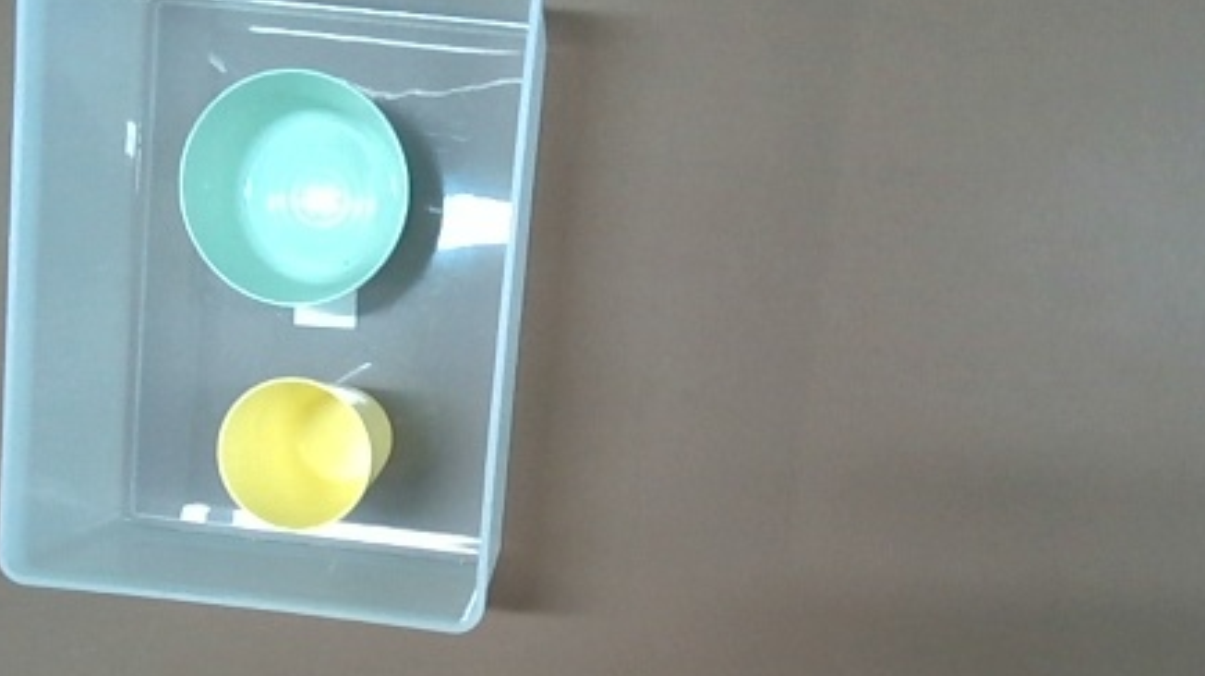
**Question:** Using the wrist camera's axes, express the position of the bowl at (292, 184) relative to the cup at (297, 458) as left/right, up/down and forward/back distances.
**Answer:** left by 1.0 cm, up by 15.2 cm, forward by 1.9 cm

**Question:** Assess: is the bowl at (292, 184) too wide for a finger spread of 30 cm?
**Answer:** no

